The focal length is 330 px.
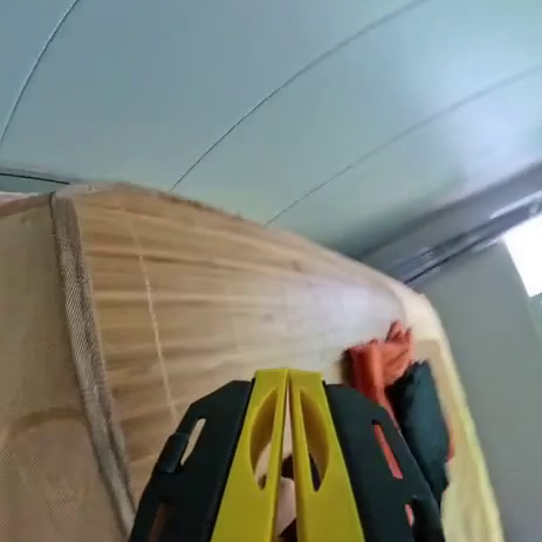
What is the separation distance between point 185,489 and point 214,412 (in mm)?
28

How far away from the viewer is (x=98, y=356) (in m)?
0.142

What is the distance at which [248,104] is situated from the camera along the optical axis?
940 mm

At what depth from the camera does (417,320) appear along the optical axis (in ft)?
3.118

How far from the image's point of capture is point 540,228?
1.839m

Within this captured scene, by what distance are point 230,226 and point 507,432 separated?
7.649ft

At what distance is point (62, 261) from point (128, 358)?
60mm

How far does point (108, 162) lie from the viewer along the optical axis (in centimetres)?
91.1

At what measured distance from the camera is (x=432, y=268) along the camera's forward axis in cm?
214.6

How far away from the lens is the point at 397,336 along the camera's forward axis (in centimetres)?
55.2

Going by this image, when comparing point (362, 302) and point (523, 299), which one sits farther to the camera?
point (523, 299)

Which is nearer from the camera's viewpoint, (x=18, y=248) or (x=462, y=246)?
(x=18, y=248)

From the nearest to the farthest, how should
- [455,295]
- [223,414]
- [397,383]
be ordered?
1. [223,414]
2. [397,383]
3. [455,295]

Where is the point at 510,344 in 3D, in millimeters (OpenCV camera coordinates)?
(1580, 375, 1804)

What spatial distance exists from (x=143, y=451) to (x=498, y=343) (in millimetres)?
2349

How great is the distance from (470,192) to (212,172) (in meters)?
1.660

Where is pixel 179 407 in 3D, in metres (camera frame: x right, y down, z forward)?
(-0.051, 0.072, 0.165)

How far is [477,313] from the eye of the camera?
6.508 ft

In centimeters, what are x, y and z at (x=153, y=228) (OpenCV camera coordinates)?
(-7.5, -3.0, 21.4)

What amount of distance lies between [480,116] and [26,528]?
5.666ft

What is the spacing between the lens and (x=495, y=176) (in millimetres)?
1799

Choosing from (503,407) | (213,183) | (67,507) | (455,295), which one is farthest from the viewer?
(455,295)

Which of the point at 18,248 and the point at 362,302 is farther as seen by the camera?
the point at 362,302
